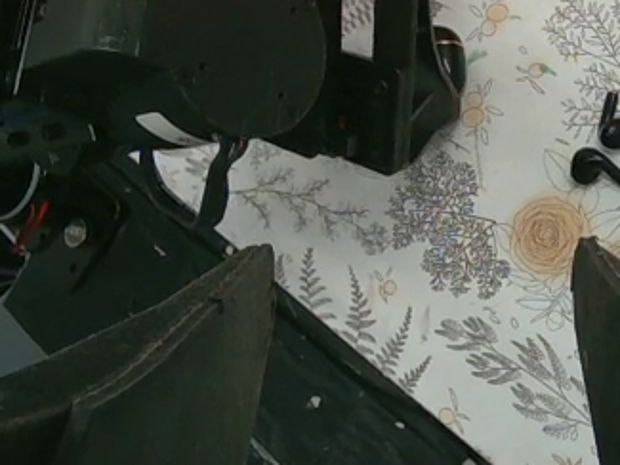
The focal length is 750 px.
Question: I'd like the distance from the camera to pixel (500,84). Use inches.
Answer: 15.3 in

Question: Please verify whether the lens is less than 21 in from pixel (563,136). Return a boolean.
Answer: true

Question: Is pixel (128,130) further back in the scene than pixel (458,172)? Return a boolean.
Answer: false

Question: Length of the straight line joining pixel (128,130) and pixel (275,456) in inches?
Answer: 9.7 in

